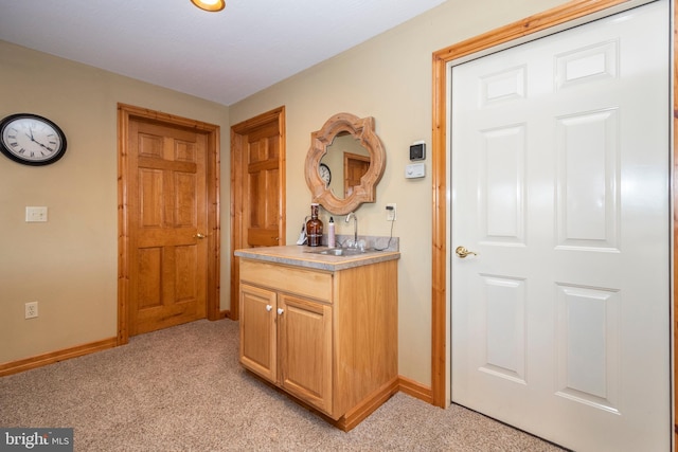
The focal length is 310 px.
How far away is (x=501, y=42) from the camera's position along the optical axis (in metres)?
1.63

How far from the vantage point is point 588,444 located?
147 cm

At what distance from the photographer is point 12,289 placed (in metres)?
2.28

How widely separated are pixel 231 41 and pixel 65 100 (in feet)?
4.79

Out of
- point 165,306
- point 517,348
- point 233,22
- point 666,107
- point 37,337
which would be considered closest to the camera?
point 666,107

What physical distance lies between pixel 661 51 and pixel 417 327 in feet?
5.65

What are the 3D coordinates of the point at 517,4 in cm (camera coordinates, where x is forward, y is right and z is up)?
(159, 90, 112)

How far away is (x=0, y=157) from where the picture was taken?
7.28 feet

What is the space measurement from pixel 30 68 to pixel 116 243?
4.71 feet

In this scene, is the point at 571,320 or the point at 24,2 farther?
the point at 24,2

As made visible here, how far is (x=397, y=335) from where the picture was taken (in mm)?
2037

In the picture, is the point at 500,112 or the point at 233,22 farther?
the point at 233,22

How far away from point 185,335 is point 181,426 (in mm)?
1482

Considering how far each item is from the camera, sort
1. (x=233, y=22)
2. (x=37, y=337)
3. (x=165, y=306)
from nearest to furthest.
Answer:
(x=233, y=22)
(x=37, y=337)
(x=165, y=306)

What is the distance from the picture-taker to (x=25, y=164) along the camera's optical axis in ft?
7.60

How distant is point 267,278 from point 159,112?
7.06 feet

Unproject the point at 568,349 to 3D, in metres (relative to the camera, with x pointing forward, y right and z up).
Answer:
(1.52, 1.11, -0.60)

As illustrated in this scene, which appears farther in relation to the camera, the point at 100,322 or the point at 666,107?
the point at 100,322

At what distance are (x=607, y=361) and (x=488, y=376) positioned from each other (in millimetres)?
556

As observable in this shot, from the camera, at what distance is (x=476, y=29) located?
5.63ft

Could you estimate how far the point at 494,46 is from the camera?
5.44 feet

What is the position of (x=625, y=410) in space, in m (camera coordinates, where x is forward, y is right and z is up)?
(1.38, 1.26, -0.81)

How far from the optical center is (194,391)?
6.61 feet
